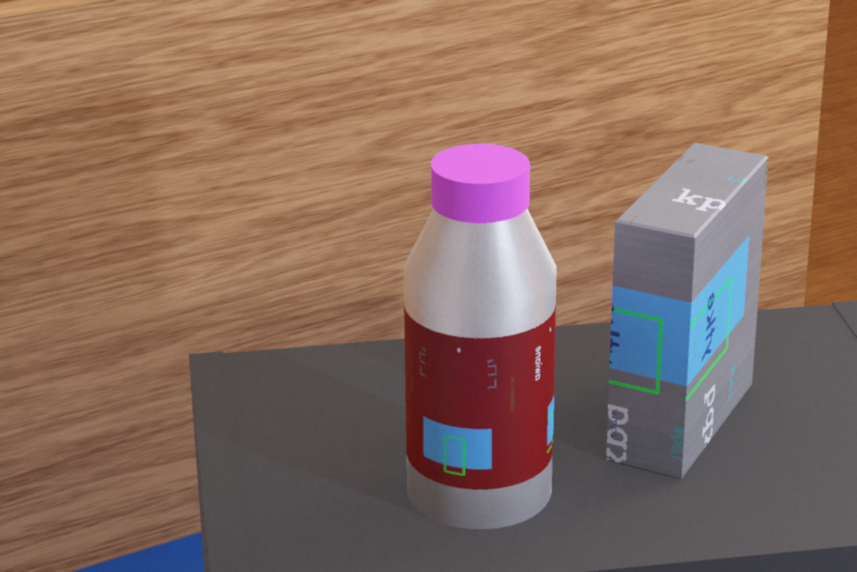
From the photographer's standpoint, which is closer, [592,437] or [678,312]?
[678,312]

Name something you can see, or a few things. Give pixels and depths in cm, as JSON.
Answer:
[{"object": "box", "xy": [685, 307], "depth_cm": 64.7}]

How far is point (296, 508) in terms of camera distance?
2.174ft

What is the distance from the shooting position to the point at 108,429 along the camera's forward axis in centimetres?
109.5

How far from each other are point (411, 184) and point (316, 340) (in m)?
0.102

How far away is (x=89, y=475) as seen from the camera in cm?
110.1

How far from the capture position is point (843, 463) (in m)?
0.684

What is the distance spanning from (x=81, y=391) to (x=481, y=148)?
500mm

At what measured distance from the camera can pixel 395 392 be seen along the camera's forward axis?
2.391 ft

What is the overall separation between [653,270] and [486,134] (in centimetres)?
50.2

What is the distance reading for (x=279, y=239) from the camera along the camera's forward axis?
3.612ft

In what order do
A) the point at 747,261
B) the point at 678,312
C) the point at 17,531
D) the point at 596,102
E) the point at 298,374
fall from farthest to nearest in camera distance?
the point at 596,102 > the point at 17,531 > the point at 298,374 > the point at 747,261 > the point at 678,312

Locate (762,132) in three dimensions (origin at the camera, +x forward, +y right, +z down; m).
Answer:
(1.245, 0.204, -0.094)

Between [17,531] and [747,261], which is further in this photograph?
[17,531]

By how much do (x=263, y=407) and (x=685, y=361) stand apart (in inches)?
6.14

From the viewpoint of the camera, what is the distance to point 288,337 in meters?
1.130

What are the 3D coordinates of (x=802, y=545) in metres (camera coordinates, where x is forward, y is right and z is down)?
(0.641, 0.118, 0.082)

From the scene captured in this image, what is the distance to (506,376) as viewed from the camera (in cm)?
62.7
